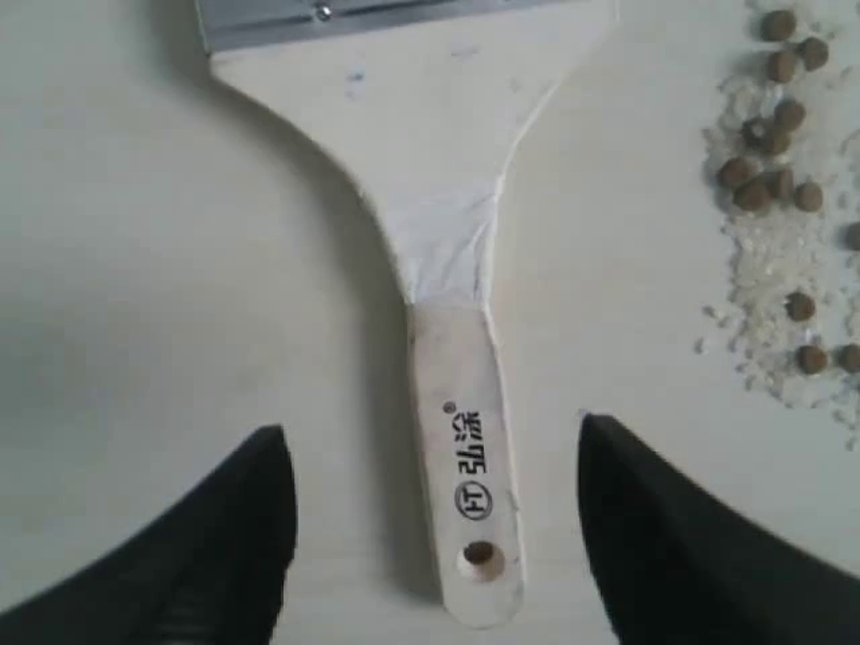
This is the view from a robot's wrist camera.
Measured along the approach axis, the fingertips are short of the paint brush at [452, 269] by 6cm.
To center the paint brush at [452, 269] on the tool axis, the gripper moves 0cm right and 2cm up.
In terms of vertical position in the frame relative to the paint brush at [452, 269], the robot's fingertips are further down.
